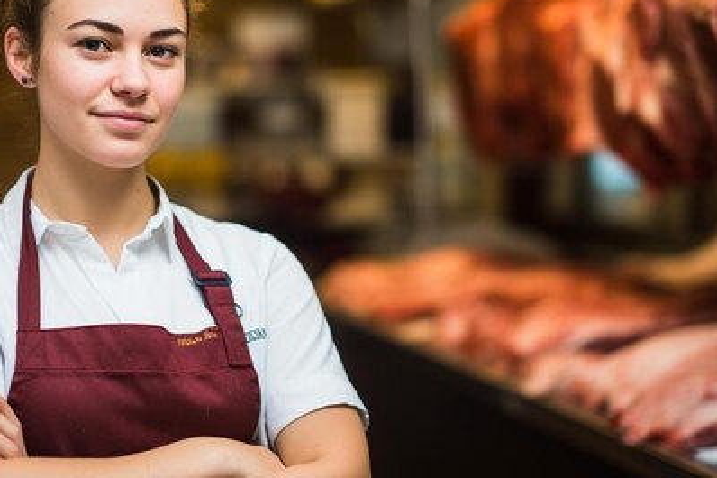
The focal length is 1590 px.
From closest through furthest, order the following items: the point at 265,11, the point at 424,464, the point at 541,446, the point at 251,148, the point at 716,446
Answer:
the point at 716,446
the point at 541,446
the point at 424,464
the point at 251,148
the point at 265,11

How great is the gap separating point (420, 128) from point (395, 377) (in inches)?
39.6

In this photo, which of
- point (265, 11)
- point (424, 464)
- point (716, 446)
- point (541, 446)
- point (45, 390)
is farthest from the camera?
point (265, 11)

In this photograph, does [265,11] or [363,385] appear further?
[265,11]

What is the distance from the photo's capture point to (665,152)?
3.56 m

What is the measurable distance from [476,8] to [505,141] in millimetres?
430

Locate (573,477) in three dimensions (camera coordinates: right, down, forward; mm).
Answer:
(485, 536, 3598)

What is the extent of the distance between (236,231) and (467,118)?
123 inches

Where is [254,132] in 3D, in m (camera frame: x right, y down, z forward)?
(-0.59, -0.61, 9.10)

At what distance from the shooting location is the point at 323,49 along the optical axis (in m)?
11.0

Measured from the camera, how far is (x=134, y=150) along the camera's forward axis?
6.03ft

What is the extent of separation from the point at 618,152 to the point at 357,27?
7026 millimetres

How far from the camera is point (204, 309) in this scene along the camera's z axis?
194cm

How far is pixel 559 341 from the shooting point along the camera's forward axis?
12.1 feet

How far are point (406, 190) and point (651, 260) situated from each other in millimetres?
4131

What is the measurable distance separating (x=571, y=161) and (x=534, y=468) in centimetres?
268

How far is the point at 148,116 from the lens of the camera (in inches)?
72.3

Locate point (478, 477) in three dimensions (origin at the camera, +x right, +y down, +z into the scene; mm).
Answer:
(314, 623, 4170)

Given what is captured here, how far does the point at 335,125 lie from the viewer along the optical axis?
29.8 feet

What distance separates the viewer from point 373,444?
276cm

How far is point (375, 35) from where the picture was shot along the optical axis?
30.7 ft

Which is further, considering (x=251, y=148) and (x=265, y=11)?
(x=265, y=11)

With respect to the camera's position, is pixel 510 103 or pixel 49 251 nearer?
pixel 49 251
